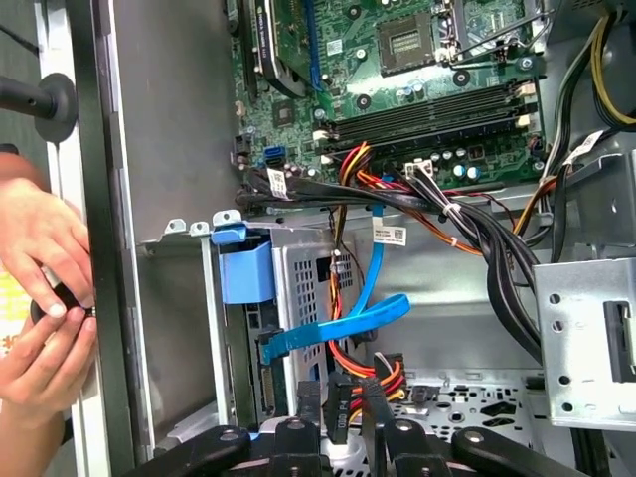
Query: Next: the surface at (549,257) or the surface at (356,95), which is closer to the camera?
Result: the surface at (549,257)
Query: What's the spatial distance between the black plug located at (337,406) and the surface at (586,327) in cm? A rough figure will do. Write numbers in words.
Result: ten centimetres
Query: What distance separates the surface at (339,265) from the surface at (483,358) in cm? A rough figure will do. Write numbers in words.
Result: fourteen centimetres
